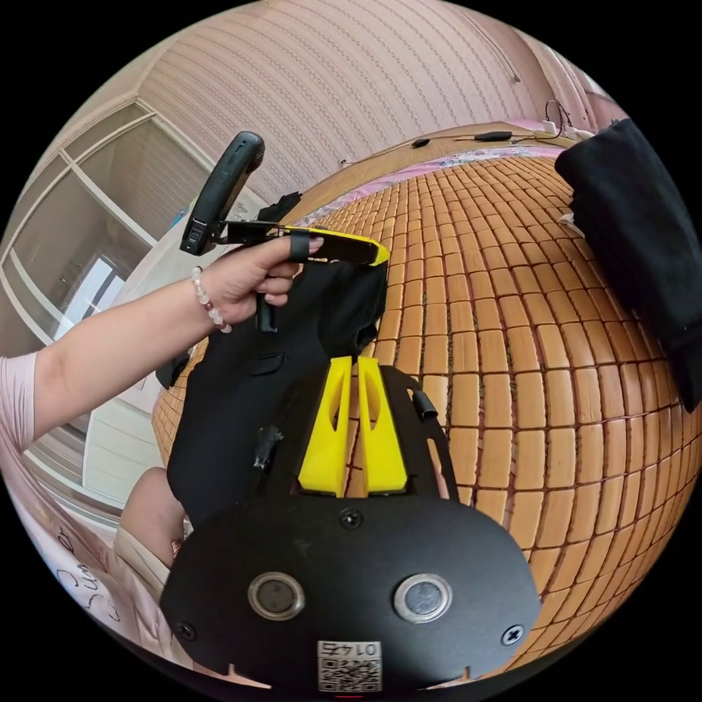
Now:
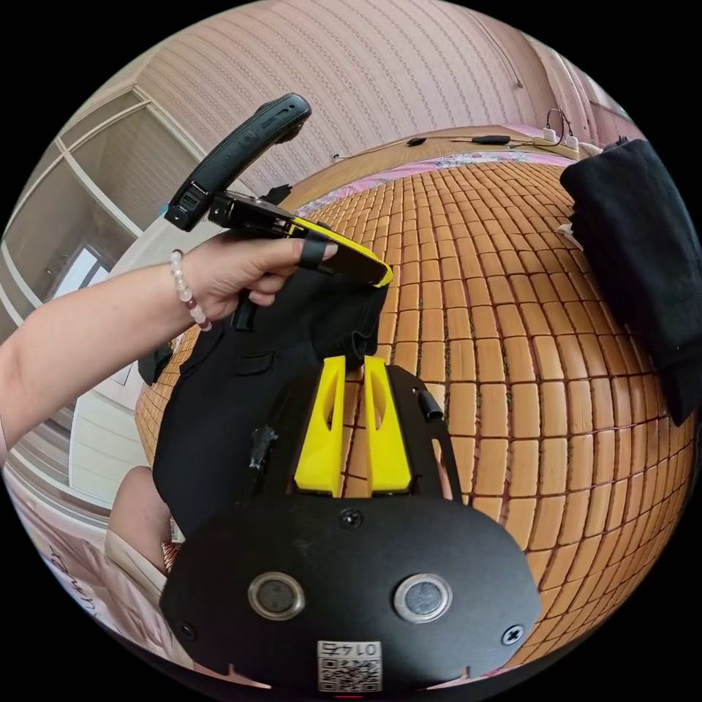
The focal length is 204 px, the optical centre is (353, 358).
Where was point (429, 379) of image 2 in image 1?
[432, 371]
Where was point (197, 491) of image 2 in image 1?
[209, 486]
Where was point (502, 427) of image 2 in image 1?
[506, 417]
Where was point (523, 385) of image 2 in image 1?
[527, 375]
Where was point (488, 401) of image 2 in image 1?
[492, 391]
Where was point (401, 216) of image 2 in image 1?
[406, 217]
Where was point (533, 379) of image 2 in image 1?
[537, 368]
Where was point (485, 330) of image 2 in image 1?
[488, 321]
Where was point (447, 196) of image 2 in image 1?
[450, 194]
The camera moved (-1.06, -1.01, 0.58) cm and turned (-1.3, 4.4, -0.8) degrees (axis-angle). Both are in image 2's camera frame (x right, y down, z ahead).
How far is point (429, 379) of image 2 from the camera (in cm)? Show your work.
Same point in image 1: (432, 371)
Lens distortion: small
Without the rotation = (432, 371) rotated by (1.3, -4.4, 0.8) degrees = (414, 367)
Parallax in x = 414 - 429 = -15 px
Pixels from centre = 414 - 353 = 61 px
Depth = (focal length × move right - pixels from centre × move ahead) / parallax = (204 × (-1.06) - 61 × 0.58) / (-15) = (-216.24 - 35.38) / (-15) = -251.62 / (-15) = 16.8 cm
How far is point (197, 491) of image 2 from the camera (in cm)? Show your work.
Same point in image 1: (209, 486)
Lens distortion: too large to triangulate
Depth by eye ≈ 23.8 cm
